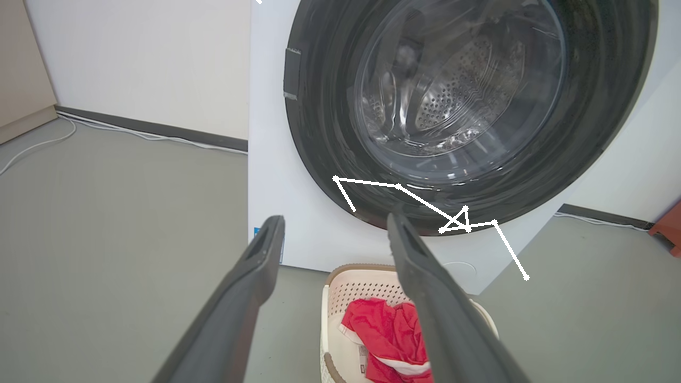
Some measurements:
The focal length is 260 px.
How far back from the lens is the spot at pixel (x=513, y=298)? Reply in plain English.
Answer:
The spot at pixel (x=513, y=298) is at a depth of 29.7 inches.
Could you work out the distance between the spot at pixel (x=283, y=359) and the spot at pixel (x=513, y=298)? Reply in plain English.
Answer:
Measured in 3D, the distance from the spot at pixel (x=283, y=359) to the spot at pixel (x=513, y=298) is 26.2 inches.
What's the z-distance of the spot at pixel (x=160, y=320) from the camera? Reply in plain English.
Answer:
The distance from the camera to the spot at pixel (x=160, y=320) comes out to 20.2 inches.
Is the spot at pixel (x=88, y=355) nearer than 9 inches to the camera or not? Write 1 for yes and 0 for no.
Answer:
0
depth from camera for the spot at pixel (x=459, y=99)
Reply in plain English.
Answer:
From the lens, the spot at pixel (x=459, y=99) is about 17.9 inches away.
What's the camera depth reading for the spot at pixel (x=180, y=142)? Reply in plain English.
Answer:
The spot at pixel (x=180, y=142) appears at a camera distance of 39.7 inches.
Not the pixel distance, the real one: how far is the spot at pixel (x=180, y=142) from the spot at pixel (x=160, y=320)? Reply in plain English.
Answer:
A straight line from the spot at pixel (x=180, y=142) to the spot at pixel (x=160, y=320) would be 28.5 inches long.
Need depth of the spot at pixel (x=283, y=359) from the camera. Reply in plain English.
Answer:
The z-distance from the camera to the spot at pixel (x=283, y=359) is 19.8 inches.
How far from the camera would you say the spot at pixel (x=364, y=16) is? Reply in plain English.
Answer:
The depth of the spot at pixel (x=364, y=16) is 13.3 inches.
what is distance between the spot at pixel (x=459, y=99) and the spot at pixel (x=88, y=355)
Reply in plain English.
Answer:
The segment joining the spot at pixel (x=459, y=99) and the spot at pixel (x=88, y=355) has a length of 31.1 inches.
